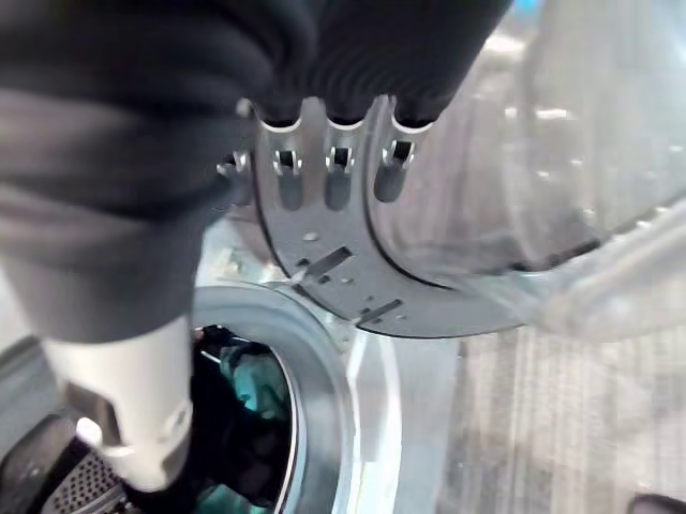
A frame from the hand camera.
* **pixel 202,185 camera range (cm):** 6.1
* **pixel 609,70 camera range (cm):** 17.2
* **pixel 634,21 camera range (cm):** 15.9
